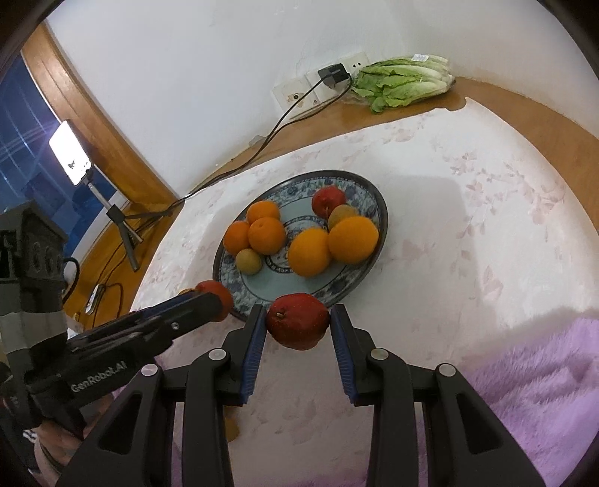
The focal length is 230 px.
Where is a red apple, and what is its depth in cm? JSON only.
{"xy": [298, 320], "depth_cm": 10.7}
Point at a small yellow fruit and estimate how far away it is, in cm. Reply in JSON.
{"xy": [248, 261], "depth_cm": 20.5}
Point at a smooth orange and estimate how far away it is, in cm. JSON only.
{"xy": [267, 235], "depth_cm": 20.0}
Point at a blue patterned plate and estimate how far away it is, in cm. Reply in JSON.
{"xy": [275, 281], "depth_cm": 19.9}
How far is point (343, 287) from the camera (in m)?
0.16
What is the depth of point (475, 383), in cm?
7.8
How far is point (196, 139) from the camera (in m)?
0.45
